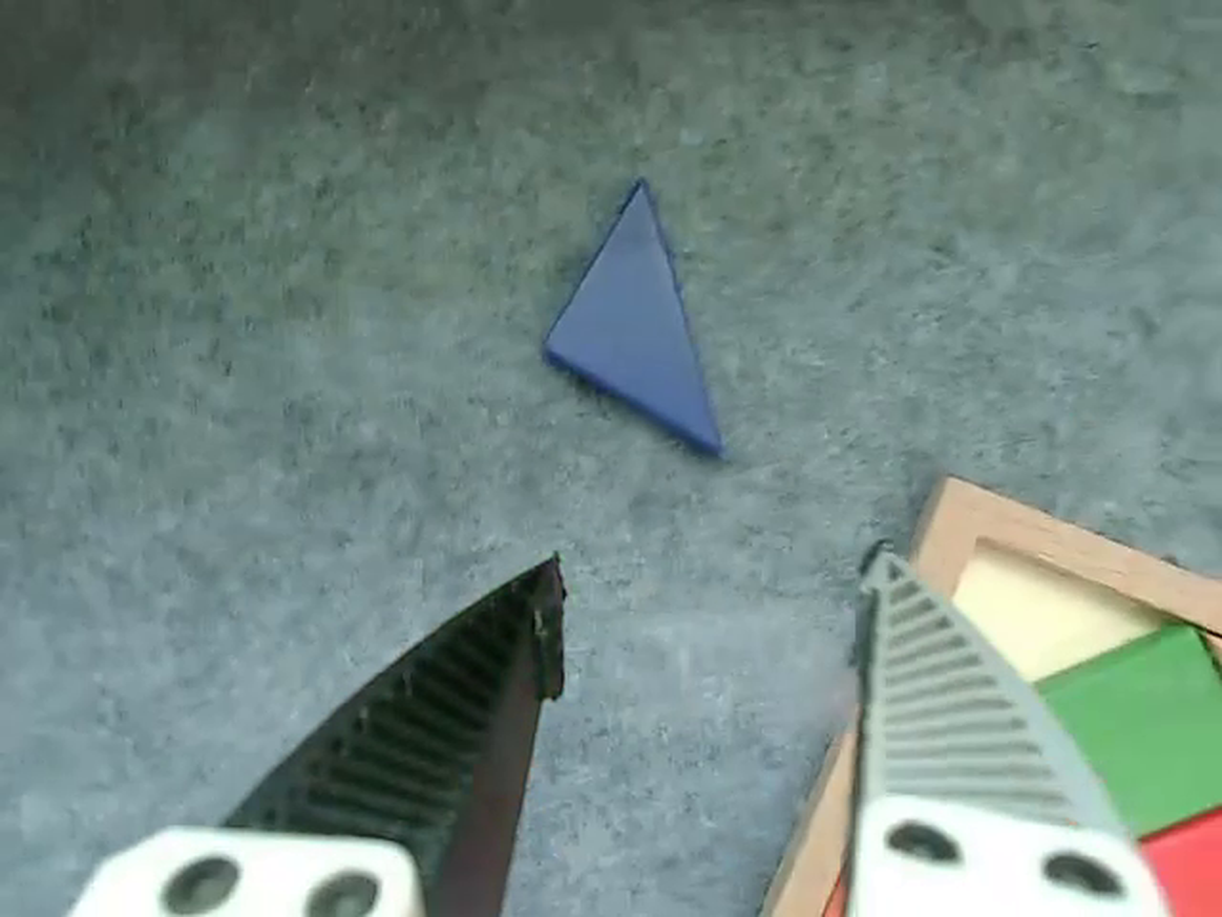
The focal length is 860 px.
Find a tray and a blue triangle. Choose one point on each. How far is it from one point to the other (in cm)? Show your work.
Tray: pixel (1032, 530), depth ≈ 18.3 cm
Blue triangle: pixel (634, 325), depth ≈ 19.5 cm
Difference in the image plane ≈ 9.5 cm
Depth difference = 19.5 - 18.3 = 1.2 cm
Straight-line distance = sqrt(difference in the image plane^2 + depth difference^2) = sqrt(9.5^2 + 1.2^2) = 9.6 cm
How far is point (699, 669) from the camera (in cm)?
19.6
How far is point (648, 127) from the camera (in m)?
0.20
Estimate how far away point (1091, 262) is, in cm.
19.4
